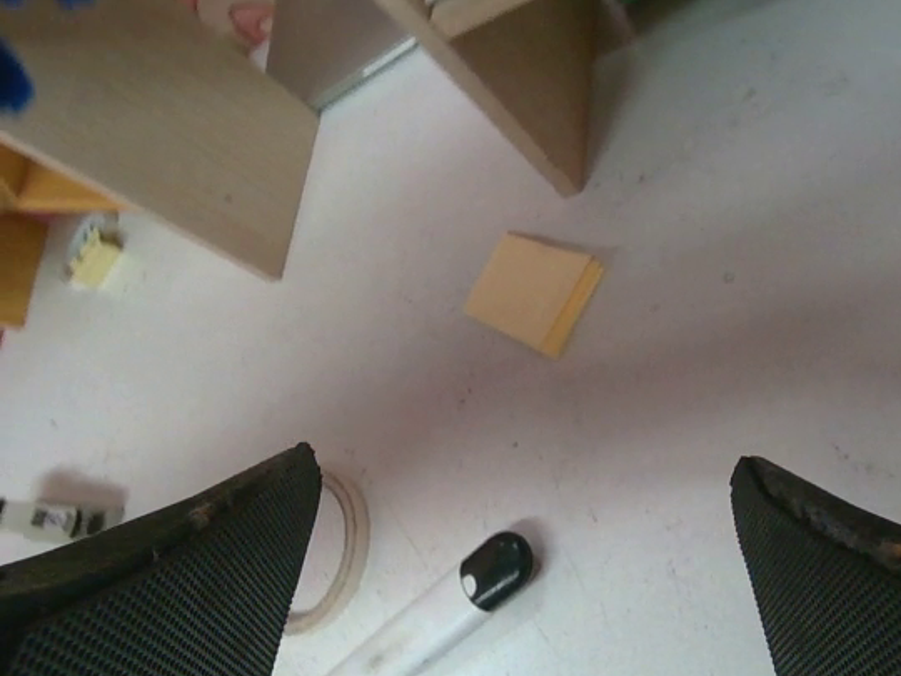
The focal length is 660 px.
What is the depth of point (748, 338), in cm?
27.5
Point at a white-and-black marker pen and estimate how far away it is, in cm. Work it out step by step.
Position in the image: (458, 605)
Opposite edges: (395, 616), (431, 660)
Apparent span = √((431 - 395)² + (660 - 616)²) = 57 px
True span ≈ 2.7 cm
Distance from the camera = focal length · true span / apparent span = 660 · 2.7 / 57 = 31.3 cm
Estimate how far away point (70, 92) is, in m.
0.375
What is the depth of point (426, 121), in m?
0.451
